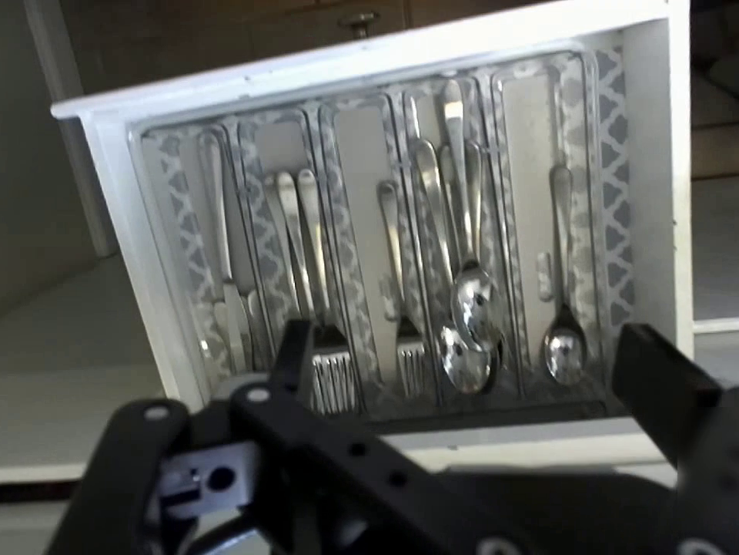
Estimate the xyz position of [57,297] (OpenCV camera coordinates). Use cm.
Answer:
(-52.1, 3.4, 93.1)

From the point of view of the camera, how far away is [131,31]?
1093 millimetres

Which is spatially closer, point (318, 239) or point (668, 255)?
point (668, 255)

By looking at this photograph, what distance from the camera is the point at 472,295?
442mm

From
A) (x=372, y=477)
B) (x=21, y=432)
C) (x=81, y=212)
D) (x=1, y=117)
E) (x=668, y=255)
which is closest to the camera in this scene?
(x=372, y=477)

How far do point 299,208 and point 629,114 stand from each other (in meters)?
0.251

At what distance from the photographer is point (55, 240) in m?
1.037

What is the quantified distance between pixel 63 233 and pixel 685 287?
105.0 cm

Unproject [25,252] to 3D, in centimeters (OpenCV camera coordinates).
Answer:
(-59.5, -4.3, 96.2)

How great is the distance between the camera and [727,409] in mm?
113

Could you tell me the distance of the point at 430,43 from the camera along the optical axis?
1.106 ft

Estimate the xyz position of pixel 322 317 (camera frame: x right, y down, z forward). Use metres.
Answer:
(-0.040, 0.033, 0.476)

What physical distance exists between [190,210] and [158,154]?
0.165 feet

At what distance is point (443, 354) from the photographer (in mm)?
460

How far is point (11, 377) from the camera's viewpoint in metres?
0.558

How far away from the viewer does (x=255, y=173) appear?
0.447m

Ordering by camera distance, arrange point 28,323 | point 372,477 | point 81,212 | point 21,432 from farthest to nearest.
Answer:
1. point 81,212
2. point 28,323
3. point 21,432
4. point 372,477

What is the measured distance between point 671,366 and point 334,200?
340 mm

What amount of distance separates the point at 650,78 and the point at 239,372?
15.14 inches

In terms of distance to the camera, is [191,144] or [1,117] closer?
[191,144]

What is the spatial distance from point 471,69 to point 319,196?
0.147 meters

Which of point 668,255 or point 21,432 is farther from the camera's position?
point 21,432

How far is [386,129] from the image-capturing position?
16.85 inches
